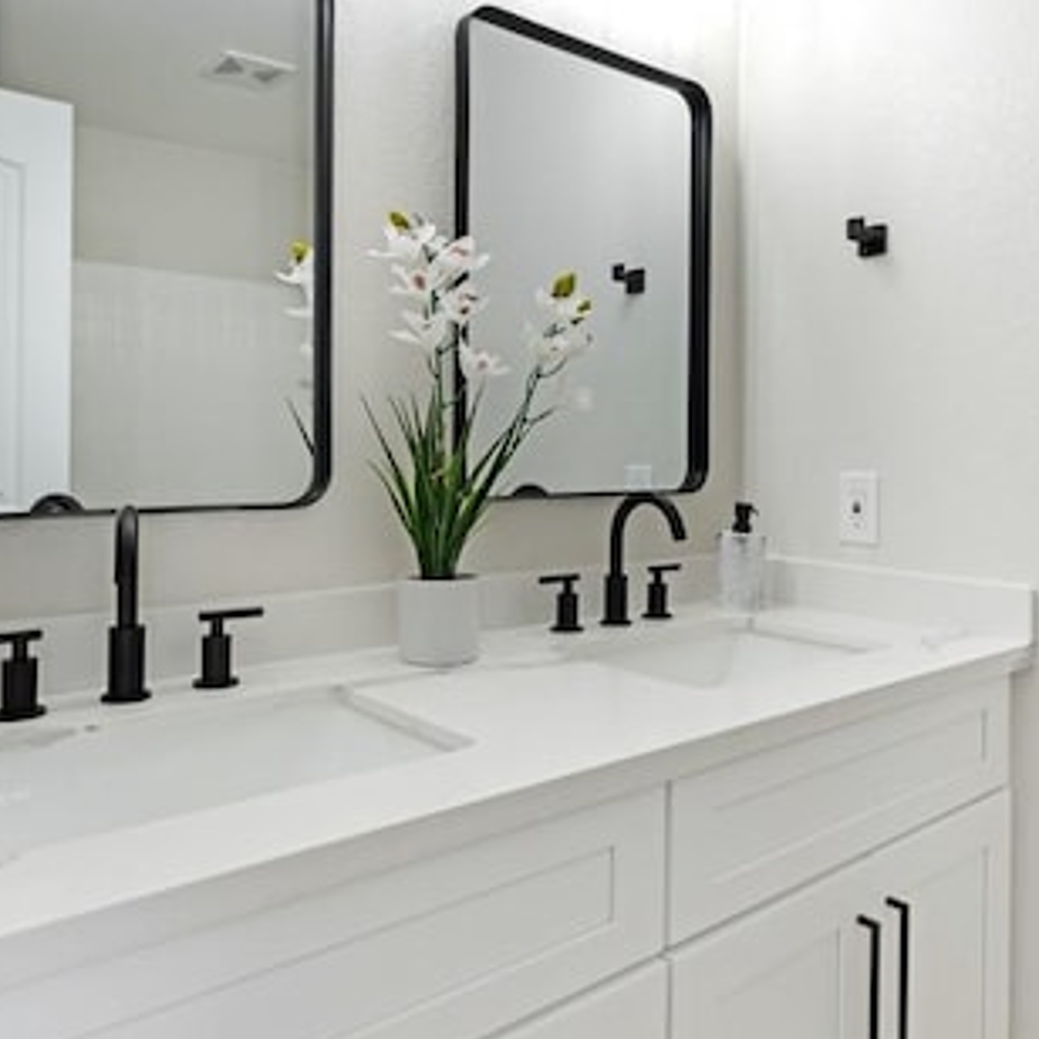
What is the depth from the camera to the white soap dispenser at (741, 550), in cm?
167.6
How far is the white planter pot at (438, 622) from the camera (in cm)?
132.7
